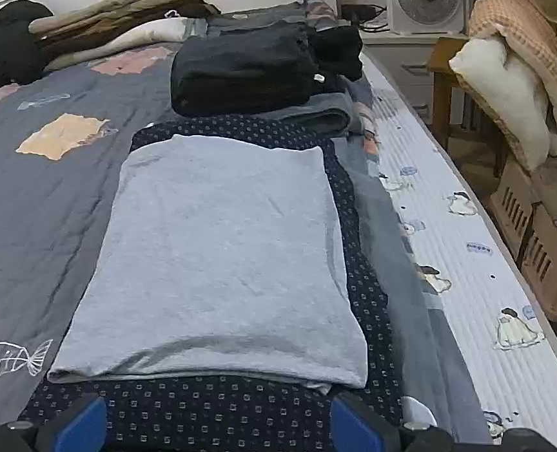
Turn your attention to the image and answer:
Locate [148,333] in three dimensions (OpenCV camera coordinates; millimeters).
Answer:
(-93, 77, 328)

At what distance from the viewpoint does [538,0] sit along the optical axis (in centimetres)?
103.4

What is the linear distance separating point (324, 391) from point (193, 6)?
4.840 feet

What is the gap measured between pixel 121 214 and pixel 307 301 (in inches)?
8.24

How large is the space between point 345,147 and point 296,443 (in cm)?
53.4

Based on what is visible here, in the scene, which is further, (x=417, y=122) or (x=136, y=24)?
(x=136, y=24)

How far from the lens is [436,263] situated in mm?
551

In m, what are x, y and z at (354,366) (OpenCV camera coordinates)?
(0.054, 0.096, 0.320)

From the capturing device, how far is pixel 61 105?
1071 mm

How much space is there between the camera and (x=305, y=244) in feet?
1.333

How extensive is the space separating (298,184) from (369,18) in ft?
4.719

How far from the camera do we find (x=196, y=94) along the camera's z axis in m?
0.679

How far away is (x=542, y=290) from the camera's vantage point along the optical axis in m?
0.860

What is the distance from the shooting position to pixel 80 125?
3.046ft

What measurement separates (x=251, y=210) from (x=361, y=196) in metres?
0.212

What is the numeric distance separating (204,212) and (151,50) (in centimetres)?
109.2

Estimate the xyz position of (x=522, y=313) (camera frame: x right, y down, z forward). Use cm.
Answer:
(25.2, 8.0, 43.9)

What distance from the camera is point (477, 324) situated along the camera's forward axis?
0.447m

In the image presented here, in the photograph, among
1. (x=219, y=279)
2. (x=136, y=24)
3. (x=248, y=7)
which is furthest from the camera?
(x=248, y=7)

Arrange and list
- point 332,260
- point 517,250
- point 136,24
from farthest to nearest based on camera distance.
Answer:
point 136,24 > point 517,250 > point 332,260

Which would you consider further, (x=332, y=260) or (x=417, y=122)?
(x=417, y=122)

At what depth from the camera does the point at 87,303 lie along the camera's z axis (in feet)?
1.200

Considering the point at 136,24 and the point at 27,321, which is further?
the point at 136,24
